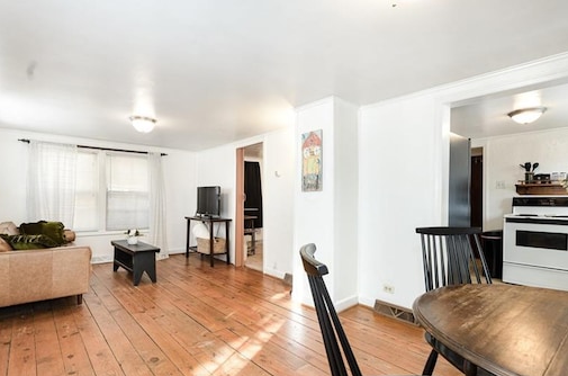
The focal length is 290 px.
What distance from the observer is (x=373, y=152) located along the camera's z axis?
3224 mm

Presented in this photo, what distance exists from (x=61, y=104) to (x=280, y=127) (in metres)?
2.67

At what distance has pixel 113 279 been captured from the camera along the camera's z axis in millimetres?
4163

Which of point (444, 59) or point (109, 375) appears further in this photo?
point (444, 59)

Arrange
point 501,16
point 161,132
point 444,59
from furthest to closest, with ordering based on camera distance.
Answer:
point 161,132 → point 444,59 → point 501,16

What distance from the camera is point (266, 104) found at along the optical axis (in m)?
3.29

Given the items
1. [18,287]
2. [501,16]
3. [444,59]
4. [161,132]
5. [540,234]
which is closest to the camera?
[501,16]

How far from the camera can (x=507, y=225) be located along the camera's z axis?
3.96 m

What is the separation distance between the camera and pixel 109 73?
2556 mm

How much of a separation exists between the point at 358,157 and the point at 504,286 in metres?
2.13

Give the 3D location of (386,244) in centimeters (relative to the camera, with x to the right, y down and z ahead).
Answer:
(110, 62, 306)

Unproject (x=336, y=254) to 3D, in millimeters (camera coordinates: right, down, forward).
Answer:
(556, 706, 2979)

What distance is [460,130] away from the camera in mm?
4361

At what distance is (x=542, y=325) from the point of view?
3.09ft

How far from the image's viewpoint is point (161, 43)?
206cm

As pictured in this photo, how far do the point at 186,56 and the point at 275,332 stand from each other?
239 cm

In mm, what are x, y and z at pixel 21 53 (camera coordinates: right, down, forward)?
(-1937, -988, 2211)

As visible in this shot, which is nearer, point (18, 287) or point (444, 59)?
point (444, 59)

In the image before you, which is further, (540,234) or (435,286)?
(540,234)

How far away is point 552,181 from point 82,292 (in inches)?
248

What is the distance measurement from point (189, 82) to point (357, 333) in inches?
107

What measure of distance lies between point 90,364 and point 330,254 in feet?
7.11

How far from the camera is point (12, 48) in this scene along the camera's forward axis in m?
2.15
